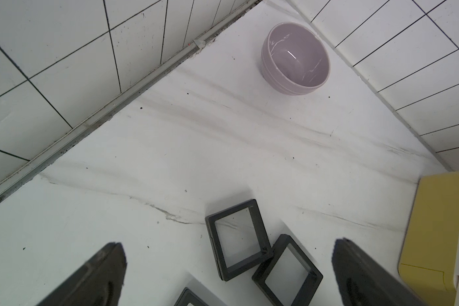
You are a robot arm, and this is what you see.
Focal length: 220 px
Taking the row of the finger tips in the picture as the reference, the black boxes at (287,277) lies below it.
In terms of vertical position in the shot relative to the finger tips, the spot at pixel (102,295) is further down.
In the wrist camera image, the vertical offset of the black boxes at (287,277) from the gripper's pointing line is 8 inches down.
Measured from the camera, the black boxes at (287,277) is 12 inches away.
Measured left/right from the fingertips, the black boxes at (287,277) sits 3 inches right.
